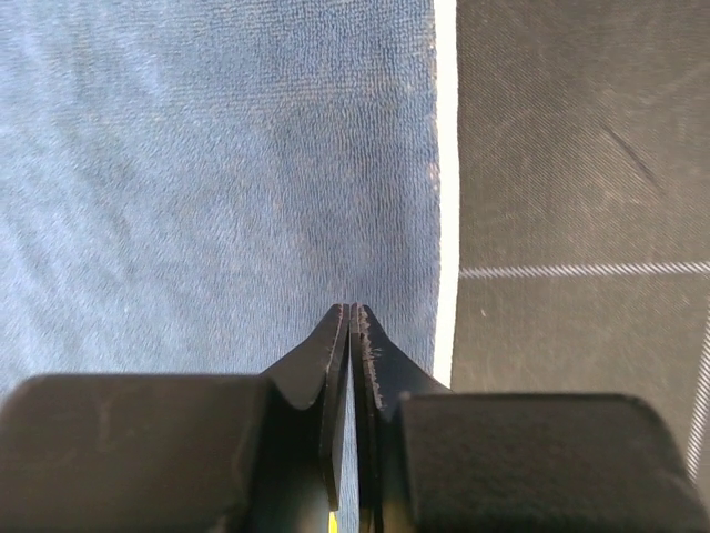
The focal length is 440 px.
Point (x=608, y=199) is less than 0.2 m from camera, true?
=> Yes.
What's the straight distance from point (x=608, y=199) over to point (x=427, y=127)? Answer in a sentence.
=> Point (x=427, y=127) lies at a distance from point (x=608, y=199) of about 0.06 m.
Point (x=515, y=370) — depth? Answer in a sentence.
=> In camera coordinates, point (x=515, y=370) has a depth of 0.16 m.
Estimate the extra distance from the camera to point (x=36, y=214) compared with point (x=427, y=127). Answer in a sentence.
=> Point (x=36, y=214) sits deeper in the scene than point (x=427, y=127), by 0.04 m.
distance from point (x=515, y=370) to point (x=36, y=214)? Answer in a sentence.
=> Going straight from point (x=515, y=370) to point (x=36, y=214) covers 0.20 m.
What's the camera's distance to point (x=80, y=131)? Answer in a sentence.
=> Along the camera's viewing axis, point (x=80, y=131) is 0.17 m out.
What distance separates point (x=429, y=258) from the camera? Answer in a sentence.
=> The depth of point (x=429, y=258) is 0.14 m.
